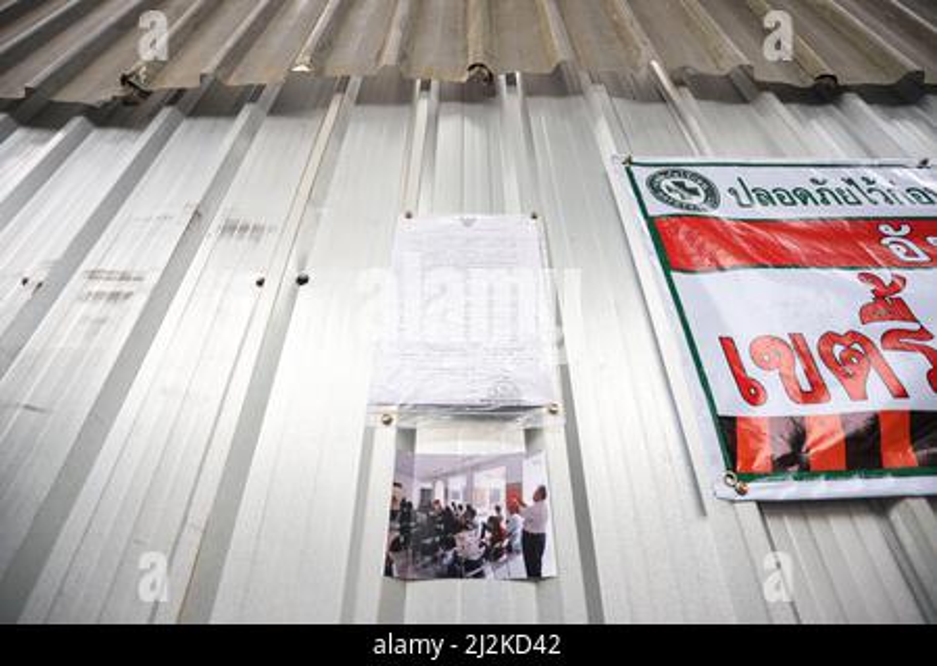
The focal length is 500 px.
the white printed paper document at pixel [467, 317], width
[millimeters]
235 millimetres
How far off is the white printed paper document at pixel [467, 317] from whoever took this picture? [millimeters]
699 millimetres
